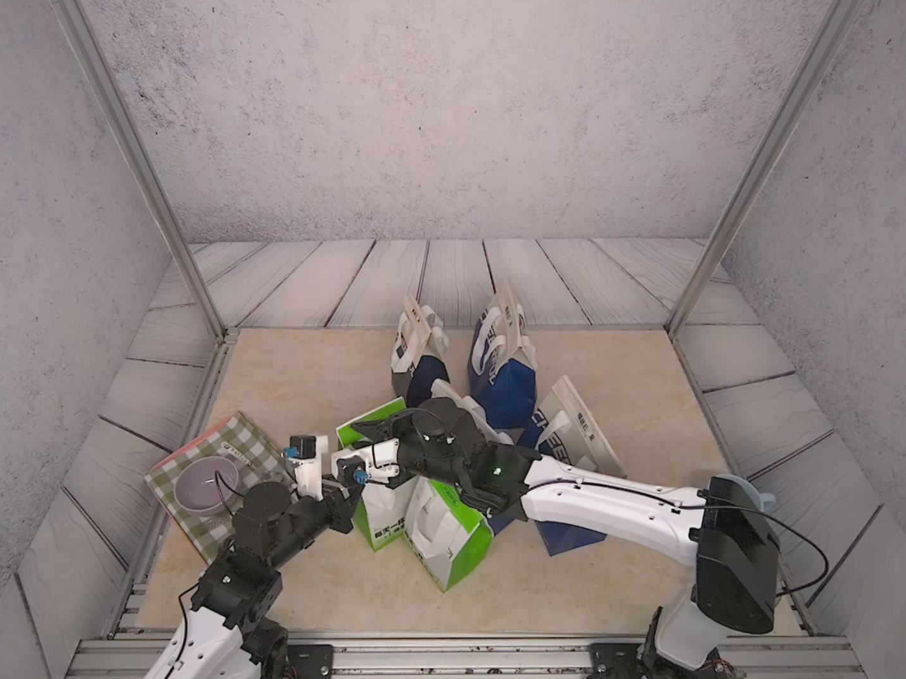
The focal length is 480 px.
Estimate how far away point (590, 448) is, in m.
0.733
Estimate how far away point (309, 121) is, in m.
0.887
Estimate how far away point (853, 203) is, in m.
0.751
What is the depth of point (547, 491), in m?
0.530
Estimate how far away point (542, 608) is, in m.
0.812
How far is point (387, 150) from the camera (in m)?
0.931
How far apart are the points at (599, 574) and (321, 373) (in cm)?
72.1
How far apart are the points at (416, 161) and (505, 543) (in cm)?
74.9
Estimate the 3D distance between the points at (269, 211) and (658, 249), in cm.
87.1
